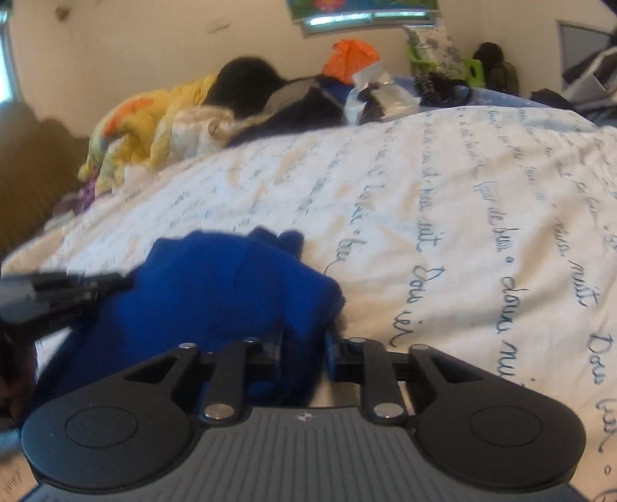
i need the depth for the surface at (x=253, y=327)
roughly 145 millimetres
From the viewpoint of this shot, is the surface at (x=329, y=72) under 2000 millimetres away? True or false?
true
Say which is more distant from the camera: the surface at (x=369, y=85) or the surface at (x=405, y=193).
the surface at (x=369, y=85)
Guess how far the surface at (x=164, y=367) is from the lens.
roughly 76 millimetres
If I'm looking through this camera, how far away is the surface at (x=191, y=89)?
roughly 836 millimetres
